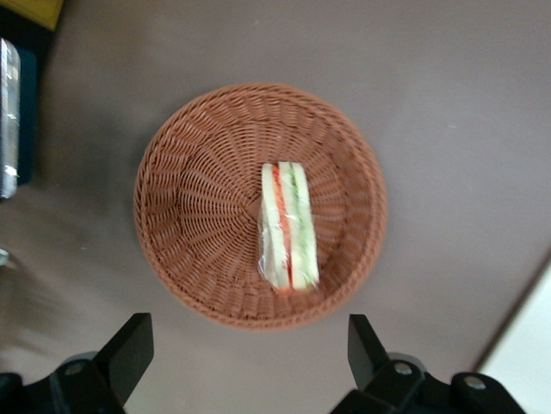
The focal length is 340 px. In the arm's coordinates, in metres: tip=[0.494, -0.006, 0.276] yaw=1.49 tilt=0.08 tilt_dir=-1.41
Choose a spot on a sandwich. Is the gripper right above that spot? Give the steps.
Sandwich: pixel (289, 226)
Where the gripper would land: (278, 229)
Gap right in the image: about 0.011 m
Gap up in the image: about 0.002 m
Image right, in the arm's axes = (cos(yaw), sin(yaw)) = (cos(1.49), sin(1.49)) = (0.081, 0.997)
Image up, in the arm's axes = (-sin(yaw), cos(yaw)) = (-0.997, 0.081)
Move = gap right * image right + gap up * image up = 0.011 * (0.081, 0.997) + 0.002 * (-0.997, 0.081) = (-0.001, 0.011) m
Goal = tip + move = (0.494, -0.006) + (-0.001, 0.011) = (0.493, 0.005) m
Distance to move = sqrt((-0.001)^2 + 0.011^2) = 0.011 m
Lined up (within 0.02 m)? 0.011 < 0.02, so yes
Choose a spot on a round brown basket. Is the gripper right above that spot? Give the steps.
Round brown basket: pixel (193, 216)
Where the gripper would land: (278, 229)
Gap right in the image: about -0.116 m
Gap up in the image: about -0.003 m
Image right, in the arm's axes = (cos(yaw), sin(yaw)) = (cos(1.49), sin(1.49)) = (0.081, 0.997)
Image up, in the arm's axes = (-sin(yaw), cos(yaw)) = (-0.997, 0.081)
Move = gap right * image right + gap up * image up = -0.116 * (0.081, 0.997) + (-0.003) * (-0.997, 0.081) = (-0.006, -0.116) m
Goal = tip + move = (0.494, -0.006) + (-0.006, -0.116) = (0.488, -0.122) m
Distance to move = sqrt((-0.006)^2 + (-0.116)^2) = 0.116 m
Lined up (within 0.02 m)? 0.116 >= 0.02, so no
